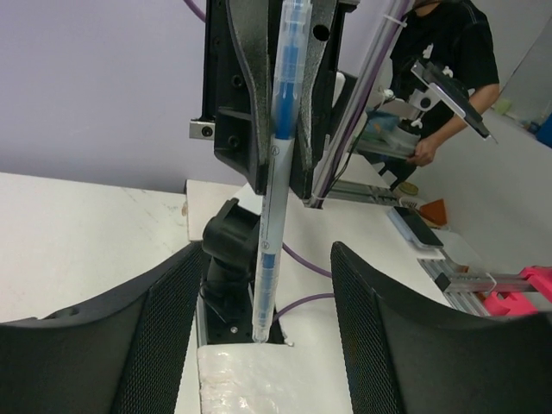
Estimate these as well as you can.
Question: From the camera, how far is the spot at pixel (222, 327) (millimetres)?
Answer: 459 millimetres

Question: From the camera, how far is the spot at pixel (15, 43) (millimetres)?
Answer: 518 millimetres

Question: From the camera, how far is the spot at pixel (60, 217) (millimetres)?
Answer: 541 millimetres

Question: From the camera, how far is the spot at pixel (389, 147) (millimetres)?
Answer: 1335 millimetres

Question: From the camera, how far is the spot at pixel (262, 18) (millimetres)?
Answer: 141 millimetres

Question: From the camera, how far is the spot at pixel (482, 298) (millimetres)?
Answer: 736 millimetres

